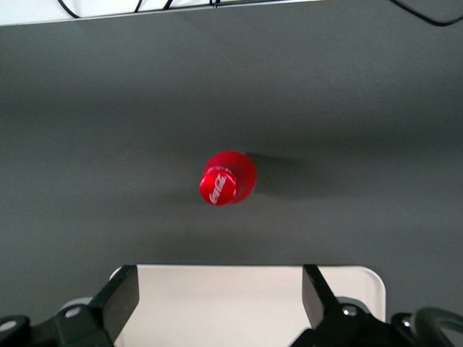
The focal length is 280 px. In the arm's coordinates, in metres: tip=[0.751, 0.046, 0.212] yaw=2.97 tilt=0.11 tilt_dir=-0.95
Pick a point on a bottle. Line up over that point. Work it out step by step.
Bottle: at (228, 180)
Spot straight below the gripper: (241, 204)
Error right in the picture ≈ 0.002 m
Error up in the picture ≈ 0.046 m
Picture right, in the arm's axes = (cos(yaw), sin(yaw)) = (cos(2.97), sin(2.97)) = (-0.985, 0.171)
Picture up, in the arm's axes = (-sin(yaw), cos(yaw)) = (-0.171, -0.985)
Move = error right × picture right + error up × picture up = 0.002 × (-0.985, 0.171) + 0.046 × (-0.171, -0.985) = (-0.010, -0.045) m
New position = tip + move = (0.751, 0.046) + (-0.010, -0.045) = (0.741, 0.001) m
Length of the move = √((-0.010)² + (-0.045)²) = 0.046 m
Lined up before moving (within 0.02 m)? 0.046 ≥ 0.02, so no
